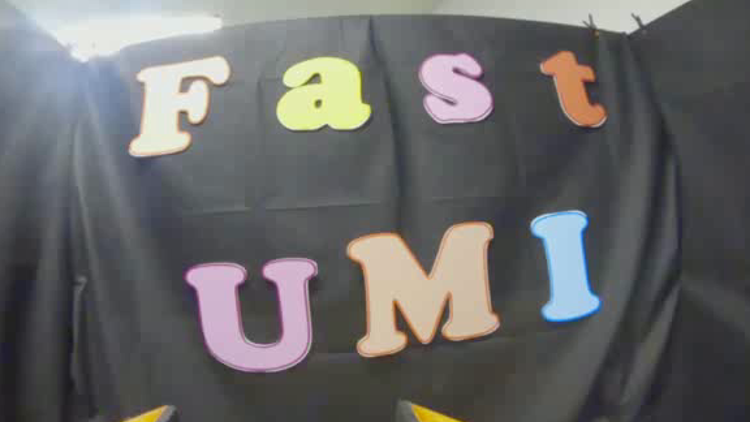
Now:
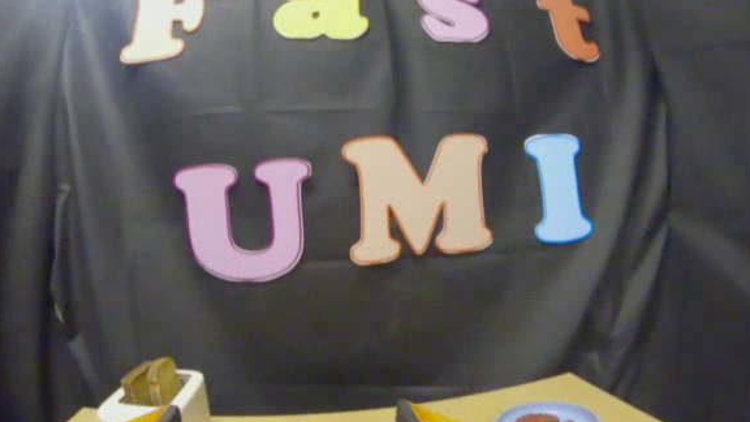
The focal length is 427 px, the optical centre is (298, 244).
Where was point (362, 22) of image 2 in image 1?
[364, 110]
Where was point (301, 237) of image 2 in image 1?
[309, 332]
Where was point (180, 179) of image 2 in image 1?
[191, 276]
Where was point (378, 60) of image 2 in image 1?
[381, 148]
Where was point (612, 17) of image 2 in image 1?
[617, 71]
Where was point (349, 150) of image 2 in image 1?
[354, 248]
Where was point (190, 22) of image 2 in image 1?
[196, 113]
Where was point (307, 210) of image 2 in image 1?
[315, 306]
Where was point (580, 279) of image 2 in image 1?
[589, 351]
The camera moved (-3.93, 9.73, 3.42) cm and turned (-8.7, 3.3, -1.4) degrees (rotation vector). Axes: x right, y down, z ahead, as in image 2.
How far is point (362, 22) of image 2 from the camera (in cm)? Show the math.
Same point in image 1: (364, 110)
Lens distortion: too large to triangulate
Depth: about 94.4 cm
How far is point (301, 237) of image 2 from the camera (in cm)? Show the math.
Same point in image 1: (309, 332)
Lens distortion: too large to triangulate
Depth: about 93.2 cm
